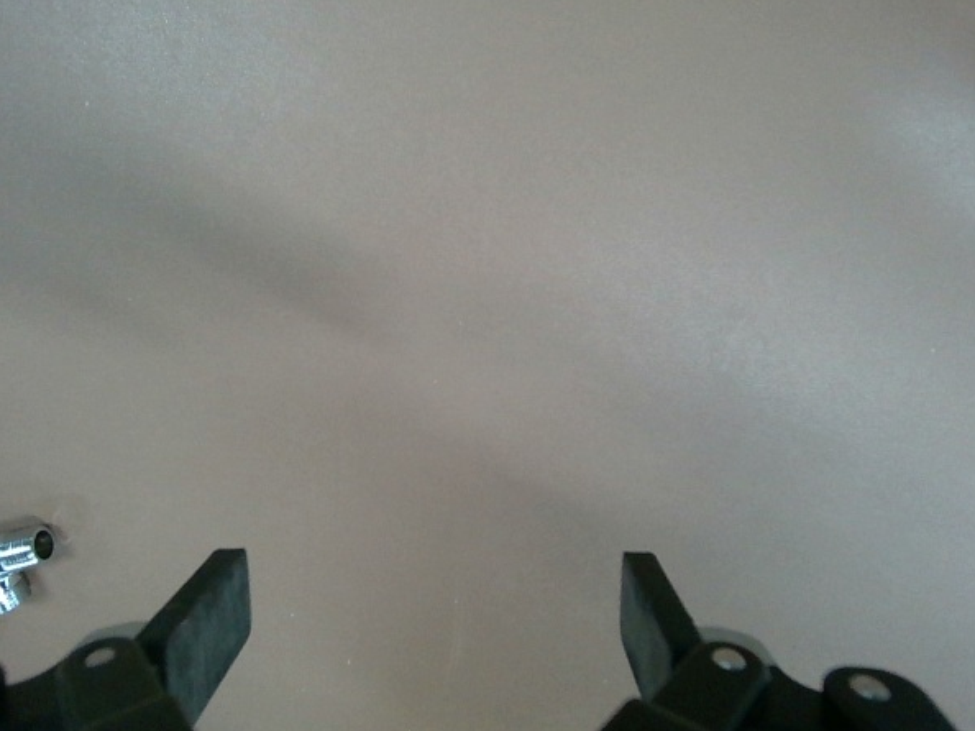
How far should I advance the hand so its fingertips are level with the chrome fitting located at (2, 557), in millimetres?
The forward distance from the fingertips along the approach axis to the chrome fitting located at (2, 557) is 131 millimetres.

distance left right from fingers to the chrome fitting located at (2, 557), in millimetres?
Relative to the jaws, the side-to-side position of the chrome fitting located at (2, 557) is 214 millimetres left.

